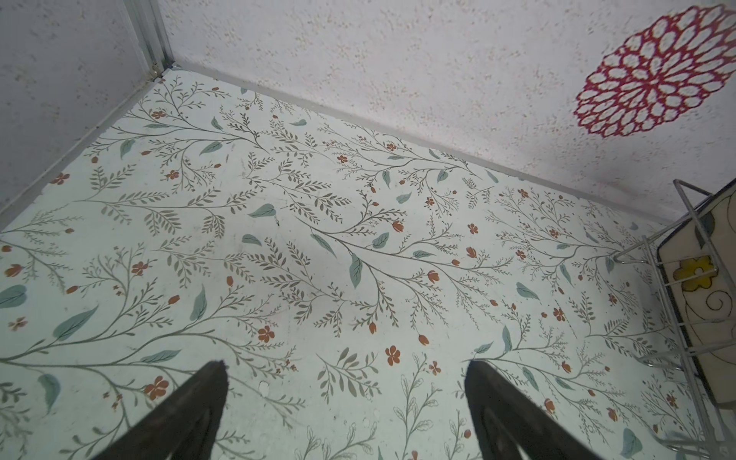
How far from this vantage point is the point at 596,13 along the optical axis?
12.73 inches

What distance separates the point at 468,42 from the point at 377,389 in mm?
436

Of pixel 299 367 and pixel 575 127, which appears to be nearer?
pixel 299 367

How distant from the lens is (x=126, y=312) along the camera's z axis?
0.760 feet

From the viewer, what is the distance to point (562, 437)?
0.07 metres

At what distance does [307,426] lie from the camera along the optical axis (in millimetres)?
218

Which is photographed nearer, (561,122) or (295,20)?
(295,20)

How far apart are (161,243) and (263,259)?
10.4 centimetres

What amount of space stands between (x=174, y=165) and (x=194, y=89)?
5.93 inches

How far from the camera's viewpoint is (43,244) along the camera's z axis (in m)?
0.24

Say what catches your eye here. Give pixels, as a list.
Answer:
- cream flower-painted rectangular plate (700, 286)

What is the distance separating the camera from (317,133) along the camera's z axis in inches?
16.00

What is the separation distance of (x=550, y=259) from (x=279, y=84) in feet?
1.67

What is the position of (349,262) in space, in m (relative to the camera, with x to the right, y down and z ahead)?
(0.002, 0.038, 0.303)

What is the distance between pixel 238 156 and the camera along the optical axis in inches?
13.74

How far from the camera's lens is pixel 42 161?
0.32 m

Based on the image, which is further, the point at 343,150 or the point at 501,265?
the point at 343,150

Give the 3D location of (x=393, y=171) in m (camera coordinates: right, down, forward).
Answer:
(0.072, -0.082, 0.398)
